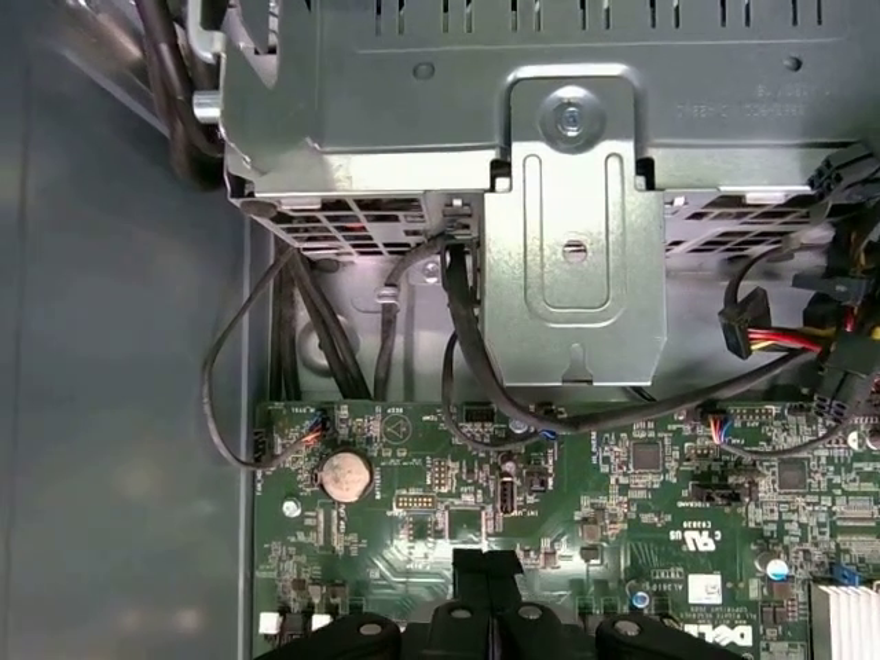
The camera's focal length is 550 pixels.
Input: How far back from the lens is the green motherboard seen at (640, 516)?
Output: 22.0 centimetres
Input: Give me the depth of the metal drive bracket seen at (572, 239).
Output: 14.6 centimetres
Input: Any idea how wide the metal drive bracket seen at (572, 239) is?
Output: 4.8 centimetres
